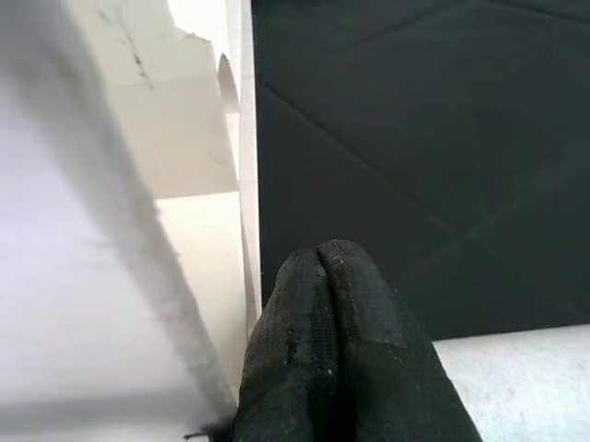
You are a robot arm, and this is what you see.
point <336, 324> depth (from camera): 7.2 cm
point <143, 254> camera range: 8.1 cm
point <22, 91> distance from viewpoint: 7.0 cm
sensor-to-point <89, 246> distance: 7.3 cm
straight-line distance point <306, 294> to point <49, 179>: 5.0 cm
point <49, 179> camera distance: 6.6 cm
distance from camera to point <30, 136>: 7.1 cm
